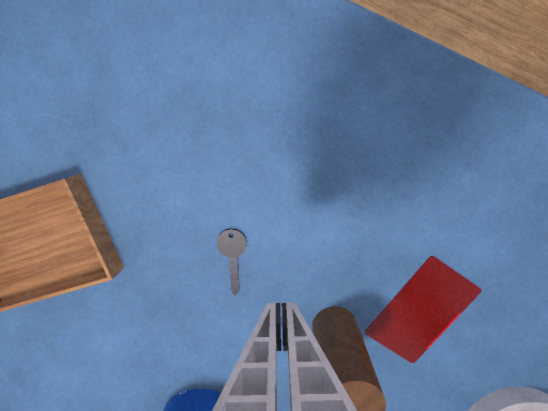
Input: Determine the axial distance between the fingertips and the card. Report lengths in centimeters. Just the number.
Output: 10.9
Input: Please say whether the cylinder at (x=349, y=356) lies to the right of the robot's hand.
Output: yes
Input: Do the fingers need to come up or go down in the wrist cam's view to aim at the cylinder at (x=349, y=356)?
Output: down
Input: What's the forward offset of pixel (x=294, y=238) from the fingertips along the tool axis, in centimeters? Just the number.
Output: 11.1
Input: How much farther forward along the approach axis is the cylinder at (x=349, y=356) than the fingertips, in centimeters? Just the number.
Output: 5.0
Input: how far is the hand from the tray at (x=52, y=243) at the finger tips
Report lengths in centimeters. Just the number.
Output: 20.7
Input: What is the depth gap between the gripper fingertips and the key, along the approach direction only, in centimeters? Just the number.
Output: 10.8
